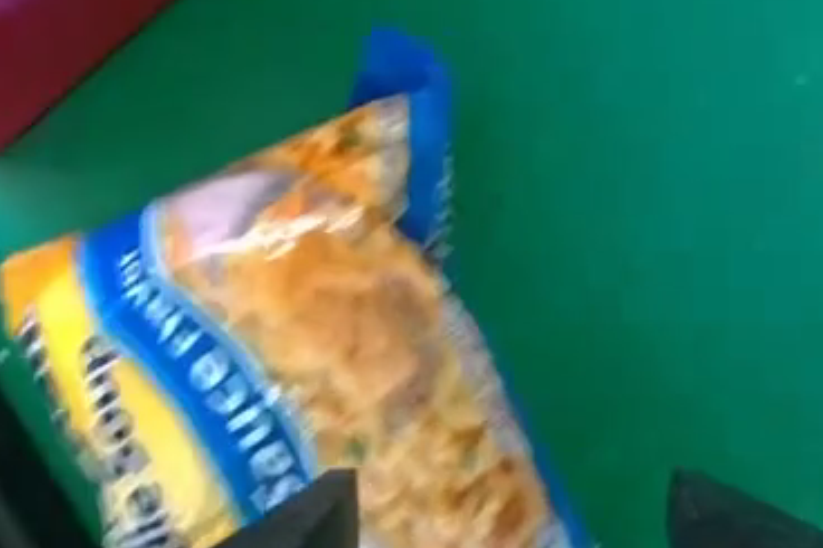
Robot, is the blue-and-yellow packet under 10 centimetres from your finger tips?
yes
